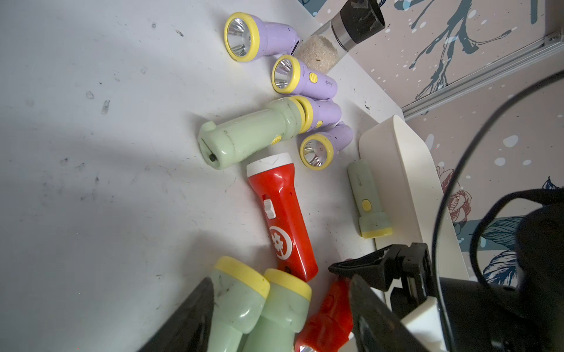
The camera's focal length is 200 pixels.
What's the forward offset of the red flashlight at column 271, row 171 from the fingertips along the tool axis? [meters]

0.099

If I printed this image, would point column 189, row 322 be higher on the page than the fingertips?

no

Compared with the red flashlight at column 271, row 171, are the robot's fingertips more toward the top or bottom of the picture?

bottom

